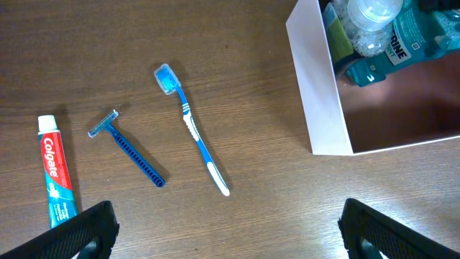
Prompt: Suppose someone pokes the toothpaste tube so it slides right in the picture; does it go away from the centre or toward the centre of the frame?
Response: Toward the centre.

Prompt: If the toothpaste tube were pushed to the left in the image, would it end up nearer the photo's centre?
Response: No.

